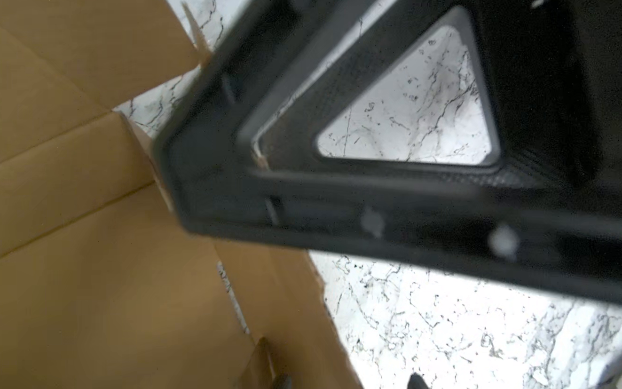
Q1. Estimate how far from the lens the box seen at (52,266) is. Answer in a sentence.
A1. The distance from the camera to the box seen at (52,266) is 178 millimeters.

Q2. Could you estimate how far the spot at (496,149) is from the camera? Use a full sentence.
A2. The camera's distance to the spot at (496,149) comes out to 76 millimeters.

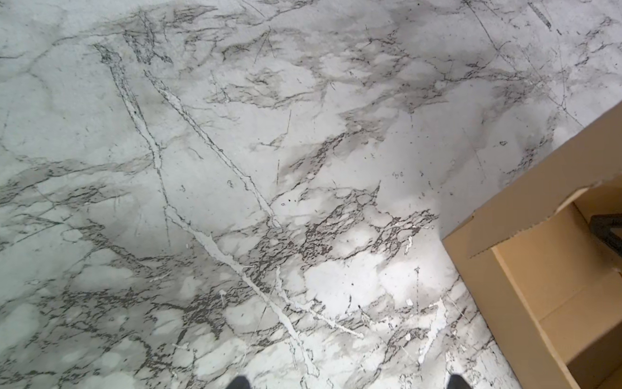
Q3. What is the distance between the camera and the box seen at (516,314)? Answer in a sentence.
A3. The distance from the camera to the box seen at (516,314) is 194 millimeters.

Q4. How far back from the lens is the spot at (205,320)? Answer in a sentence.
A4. The distance from the camera to the spot at (205,320) is 220 millimeters.

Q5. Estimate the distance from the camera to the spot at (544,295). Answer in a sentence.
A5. The camera is separated from the spot at (544,295) by 244 millimeters.

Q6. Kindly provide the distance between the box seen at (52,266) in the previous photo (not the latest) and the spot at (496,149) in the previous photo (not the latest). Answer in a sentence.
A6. The spot at (496,149) in the previous photo (not the latest) lies at a distance from the box seen at (52,266) in the previous photo (not the latest) of about 211 millimeters.

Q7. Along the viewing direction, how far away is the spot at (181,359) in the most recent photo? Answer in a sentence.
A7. The spot at (181,359) in the most recent photo is at a depth of 210 millimeters.

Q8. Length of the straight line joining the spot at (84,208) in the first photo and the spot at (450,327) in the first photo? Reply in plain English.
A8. Straight-line distance, the spot at (84,208) in the first photo to the spot at (450,327) in the first photo: 199 millimeters.

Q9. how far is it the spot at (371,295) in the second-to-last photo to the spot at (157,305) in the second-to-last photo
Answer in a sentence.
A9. The direct distance between the spot at (371,295) in the second-to-last photo and the spot at (157,305) in the second-to-last photo works out to 112 millimeters.

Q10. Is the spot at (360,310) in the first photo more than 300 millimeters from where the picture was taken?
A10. No

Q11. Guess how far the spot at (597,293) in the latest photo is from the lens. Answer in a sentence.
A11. Looking through the camera, the spot at (597,293) in the latest photo is about 247 millimeters away.

